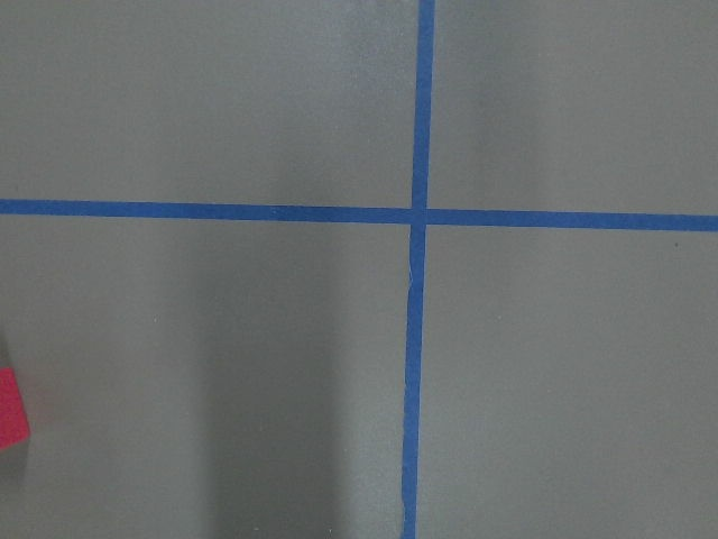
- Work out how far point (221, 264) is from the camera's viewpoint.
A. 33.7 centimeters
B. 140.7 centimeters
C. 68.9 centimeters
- A
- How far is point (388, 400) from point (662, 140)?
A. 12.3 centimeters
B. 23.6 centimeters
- B
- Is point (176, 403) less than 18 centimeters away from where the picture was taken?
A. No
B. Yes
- A
